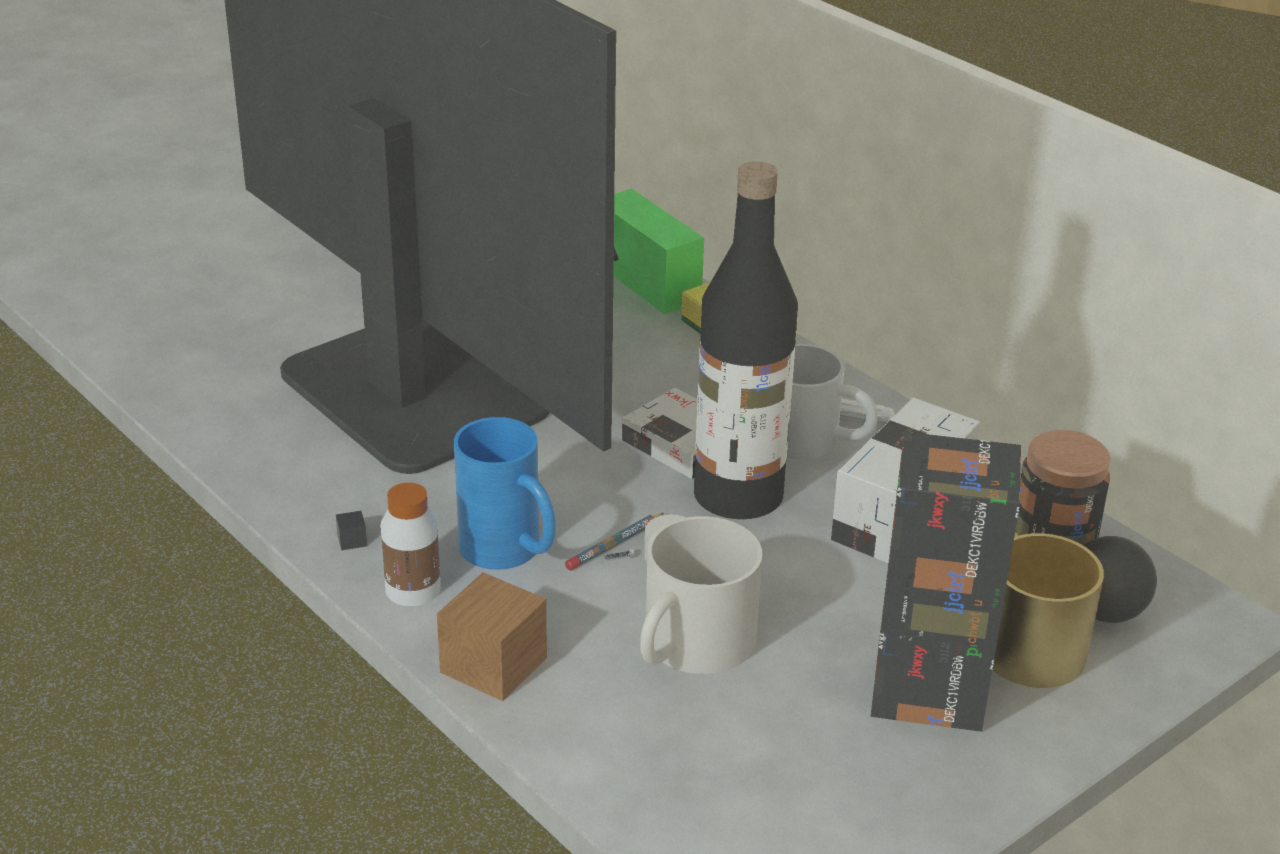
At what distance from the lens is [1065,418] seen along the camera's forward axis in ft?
6.697

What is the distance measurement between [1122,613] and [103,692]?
1.632 meters

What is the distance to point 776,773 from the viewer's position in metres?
1.300

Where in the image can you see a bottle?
(410, 546)

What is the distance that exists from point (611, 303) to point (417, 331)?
291mm

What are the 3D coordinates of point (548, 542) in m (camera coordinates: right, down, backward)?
(-0.071, 0.089, -1.442)

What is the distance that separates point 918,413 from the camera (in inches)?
61.00

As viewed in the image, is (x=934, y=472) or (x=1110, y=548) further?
(x=1110, y=548)

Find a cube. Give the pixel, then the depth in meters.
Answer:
(351, 530), 1.490 meters

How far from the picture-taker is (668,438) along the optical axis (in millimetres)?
1592

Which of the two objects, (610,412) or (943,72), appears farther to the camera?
(943,72)

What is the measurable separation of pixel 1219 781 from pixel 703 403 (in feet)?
2.977

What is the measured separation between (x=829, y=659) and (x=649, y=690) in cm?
14.0

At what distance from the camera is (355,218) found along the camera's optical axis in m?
1.653

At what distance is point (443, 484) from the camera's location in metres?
1.575

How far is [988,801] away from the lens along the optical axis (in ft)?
4.205

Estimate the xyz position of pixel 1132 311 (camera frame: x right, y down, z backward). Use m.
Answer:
(0.506, -0.119, -1.914)

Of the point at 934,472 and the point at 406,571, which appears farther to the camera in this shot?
the point at 406,571

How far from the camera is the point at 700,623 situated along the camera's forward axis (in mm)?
1357
